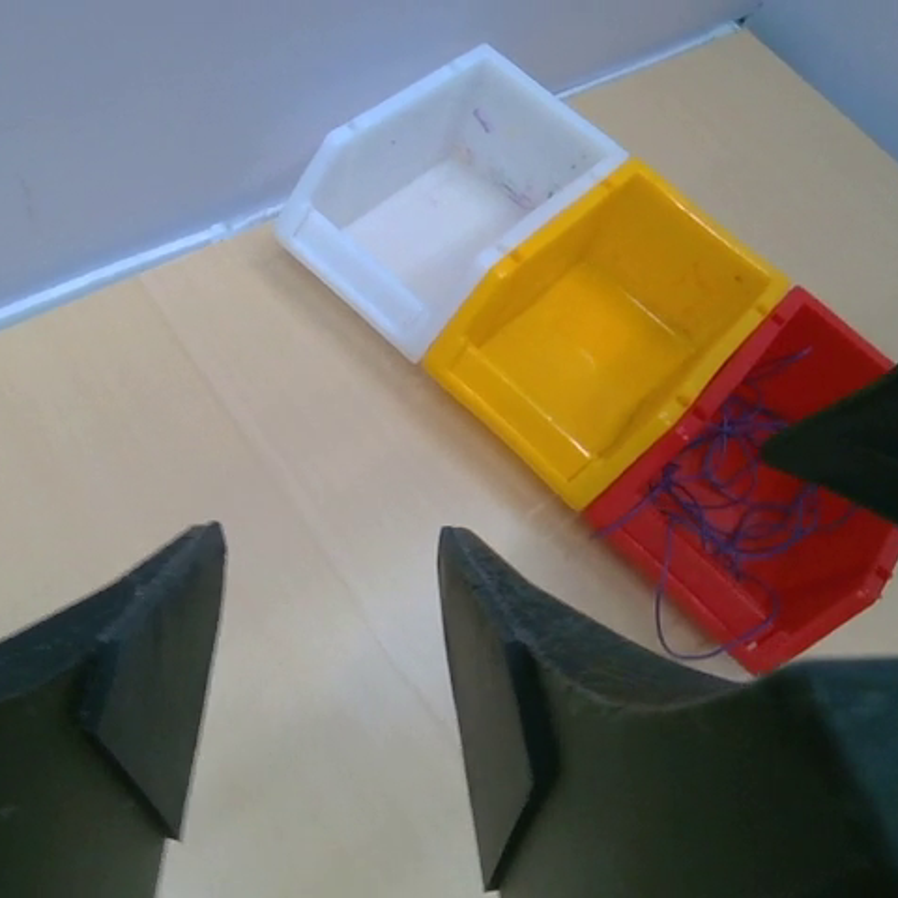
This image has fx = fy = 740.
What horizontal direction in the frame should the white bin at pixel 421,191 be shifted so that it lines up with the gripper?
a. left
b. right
a

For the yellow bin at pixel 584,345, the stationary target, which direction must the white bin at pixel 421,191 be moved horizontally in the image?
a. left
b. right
b

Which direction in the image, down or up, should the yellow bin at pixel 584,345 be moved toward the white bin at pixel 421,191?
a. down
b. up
b

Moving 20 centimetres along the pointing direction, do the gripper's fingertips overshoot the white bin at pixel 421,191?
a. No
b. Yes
a

